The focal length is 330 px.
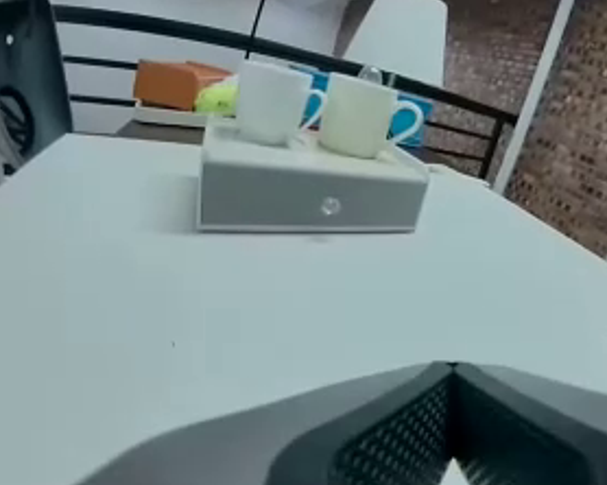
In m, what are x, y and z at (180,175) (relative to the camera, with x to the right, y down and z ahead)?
(-0.159, -0.080, 0.440)

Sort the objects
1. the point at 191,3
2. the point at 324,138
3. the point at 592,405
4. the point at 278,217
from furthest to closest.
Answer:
the point at 191,3, the point at 324,138, the point at 278,217, the point at 592,405

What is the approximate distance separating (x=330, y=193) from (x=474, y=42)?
318.9 cm

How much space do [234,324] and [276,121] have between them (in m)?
0.21

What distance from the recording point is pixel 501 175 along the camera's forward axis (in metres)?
2.14

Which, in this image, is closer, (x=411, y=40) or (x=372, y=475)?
(x=372, y=475)

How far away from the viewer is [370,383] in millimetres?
91

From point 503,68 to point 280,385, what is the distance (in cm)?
298.8

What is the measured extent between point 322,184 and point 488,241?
0.811ft

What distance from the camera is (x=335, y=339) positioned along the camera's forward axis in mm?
232

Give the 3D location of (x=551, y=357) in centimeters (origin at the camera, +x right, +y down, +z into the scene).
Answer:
(19.1, 10.4, 21.3)

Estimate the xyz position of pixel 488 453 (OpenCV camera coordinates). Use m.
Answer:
(0.045, 0.062, 0.076)

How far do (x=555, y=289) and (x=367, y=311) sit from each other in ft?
0.78

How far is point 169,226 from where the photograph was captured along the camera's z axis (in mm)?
333

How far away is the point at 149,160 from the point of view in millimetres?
470

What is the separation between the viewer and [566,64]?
157.1 cm

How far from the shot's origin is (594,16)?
4.237ft

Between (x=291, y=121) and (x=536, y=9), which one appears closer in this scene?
(x=291, y=121)

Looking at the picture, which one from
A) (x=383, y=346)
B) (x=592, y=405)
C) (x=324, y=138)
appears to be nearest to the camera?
(x=592, y=405)

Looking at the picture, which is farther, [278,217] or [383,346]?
[278,217]

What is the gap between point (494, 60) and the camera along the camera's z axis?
2.27m

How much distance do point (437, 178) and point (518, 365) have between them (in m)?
0.52

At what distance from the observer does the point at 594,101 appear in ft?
4.61
